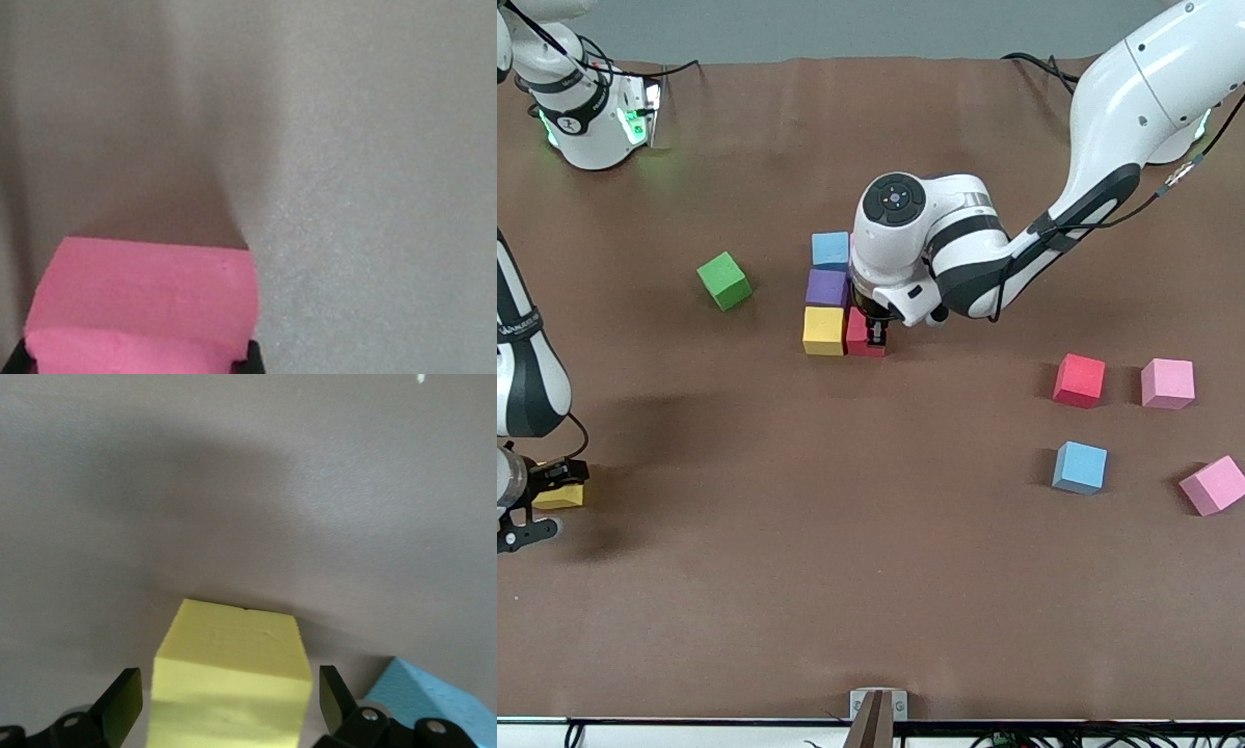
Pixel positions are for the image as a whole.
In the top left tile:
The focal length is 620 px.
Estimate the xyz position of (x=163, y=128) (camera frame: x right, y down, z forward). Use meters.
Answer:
(-0.026, -0.018, 0.185)

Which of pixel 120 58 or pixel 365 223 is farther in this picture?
pixel 365 223

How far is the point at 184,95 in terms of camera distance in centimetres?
18.3

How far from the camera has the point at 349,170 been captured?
194 mm

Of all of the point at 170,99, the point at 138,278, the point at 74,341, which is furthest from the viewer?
the point at 170,99

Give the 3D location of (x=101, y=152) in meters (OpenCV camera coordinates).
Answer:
(-0.045, -0.011, 0.185)

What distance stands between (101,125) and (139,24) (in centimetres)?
3.2

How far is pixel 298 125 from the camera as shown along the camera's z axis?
18.9 cm

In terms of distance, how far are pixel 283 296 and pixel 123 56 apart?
9.1 centimetres

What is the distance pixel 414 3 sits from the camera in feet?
0.60

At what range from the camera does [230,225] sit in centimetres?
19.5

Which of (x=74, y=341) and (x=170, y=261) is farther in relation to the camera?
(x=170, y=261)

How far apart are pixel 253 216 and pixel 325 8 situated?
2.59 inches

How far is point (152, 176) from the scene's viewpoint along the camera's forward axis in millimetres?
189

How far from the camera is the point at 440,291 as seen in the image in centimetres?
20.8

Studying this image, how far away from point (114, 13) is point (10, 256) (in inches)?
3.28

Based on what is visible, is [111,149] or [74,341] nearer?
[74,341]

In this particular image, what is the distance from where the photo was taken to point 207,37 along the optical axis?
179 millimetres

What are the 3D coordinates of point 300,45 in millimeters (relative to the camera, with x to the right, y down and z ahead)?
(15, -41, 182)

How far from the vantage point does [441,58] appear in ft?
0.61

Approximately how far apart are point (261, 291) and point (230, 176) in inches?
1.56

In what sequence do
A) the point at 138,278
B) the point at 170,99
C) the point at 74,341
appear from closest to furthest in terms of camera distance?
the point at 74,341
the point at 138,278
the point at 170,99
